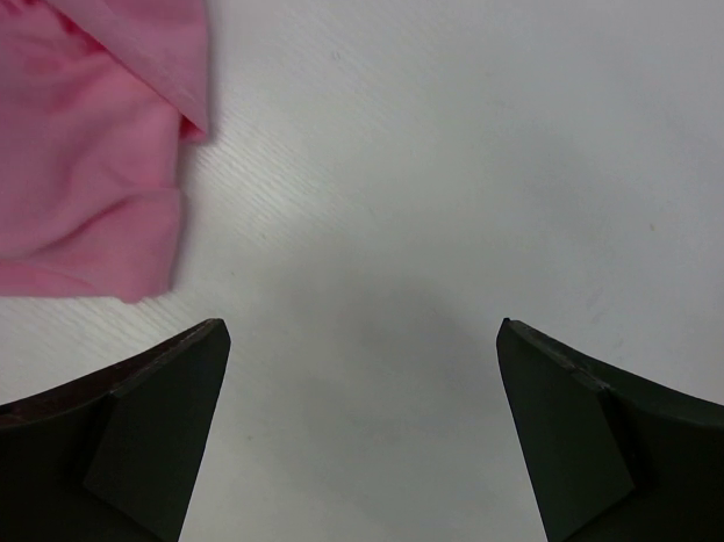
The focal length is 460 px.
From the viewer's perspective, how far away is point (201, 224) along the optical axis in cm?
23.7

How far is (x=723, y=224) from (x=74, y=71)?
1.215 feet

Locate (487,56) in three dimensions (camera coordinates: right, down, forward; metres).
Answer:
(0.070, -0.120, 0.253)

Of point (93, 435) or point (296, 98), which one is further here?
point (296, 98)

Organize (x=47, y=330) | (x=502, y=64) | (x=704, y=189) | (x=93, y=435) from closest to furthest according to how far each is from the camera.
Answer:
(x=93, y=435)
(x=47, y=330)
(x=502, y=64)
(x=704, y=189)

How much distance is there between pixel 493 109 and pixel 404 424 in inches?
7.26

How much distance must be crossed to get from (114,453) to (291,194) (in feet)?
0.577

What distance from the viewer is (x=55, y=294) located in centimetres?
22.5

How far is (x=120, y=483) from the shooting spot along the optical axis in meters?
0.086

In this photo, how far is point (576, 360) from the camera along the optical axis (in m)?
0.103

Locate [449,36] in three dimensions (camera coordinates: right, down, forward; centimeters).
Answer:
(4.8, -12.9, 24.9)

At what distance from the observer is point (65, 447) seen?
0.070m

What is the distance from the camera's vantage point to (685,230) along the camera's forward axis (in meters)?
0.278

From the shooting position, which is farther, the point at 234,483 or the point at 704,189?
the point at 704,189

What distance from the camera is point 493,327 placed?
26.4 cm

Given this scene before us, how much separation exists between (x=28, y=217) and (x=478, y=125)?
230 millimetres

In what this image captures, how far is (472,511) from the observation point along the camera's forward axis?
0.270m

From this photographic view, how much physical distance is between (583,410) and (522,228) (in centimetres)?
18.7

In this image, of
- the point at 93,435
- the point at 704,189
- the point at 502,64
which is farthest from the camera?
the point at 704,189

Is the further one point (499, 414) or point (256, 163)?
point (499, 414)

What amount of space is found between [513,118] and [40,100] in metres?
0.239

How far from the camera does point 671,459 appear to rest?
0.064 meters

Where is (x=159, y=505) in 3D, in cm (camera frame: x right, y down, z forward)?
(-4.5, 5.3, 10.2)
